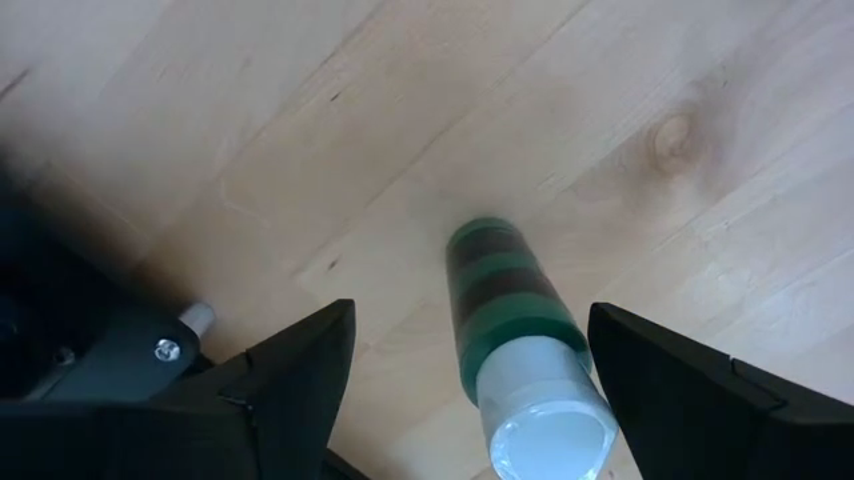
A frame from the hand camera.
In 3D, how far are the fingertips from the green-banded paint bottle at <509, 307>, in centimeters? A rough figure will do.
approx 1 centimeter
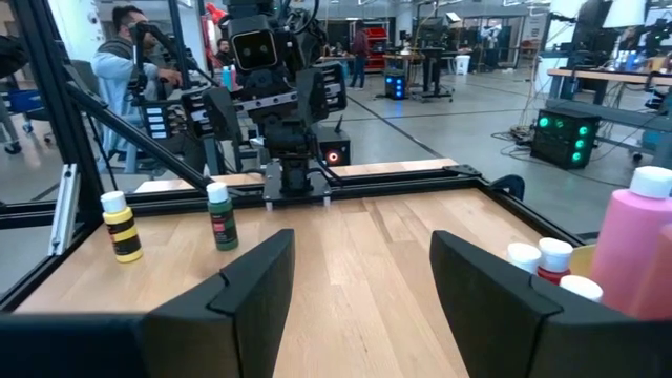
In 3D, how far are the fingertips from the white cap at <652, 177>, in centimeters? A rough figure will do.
approx 34 centimeters
